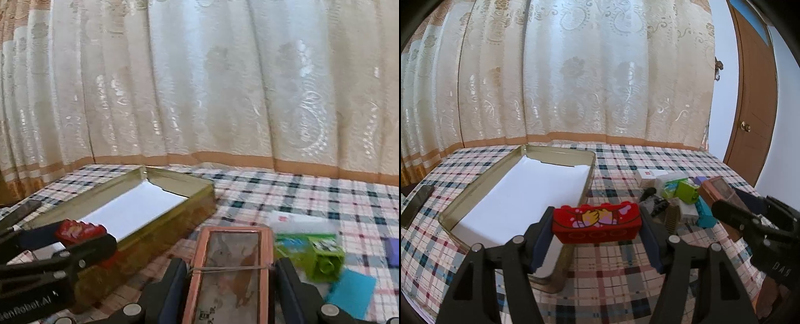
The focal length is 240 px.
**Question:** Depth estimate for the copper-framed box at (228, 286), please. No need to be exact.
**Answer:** 4 inches

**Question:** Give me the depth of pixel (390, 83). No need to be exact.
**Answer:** 14 inches

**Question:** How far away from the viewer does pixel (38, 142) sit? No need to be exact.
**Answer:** 32 inches

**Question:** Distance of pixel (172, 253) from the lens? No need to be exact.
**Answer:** 12 inches

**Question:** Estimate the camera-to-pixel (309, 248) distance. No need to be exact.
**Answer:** 8 inches

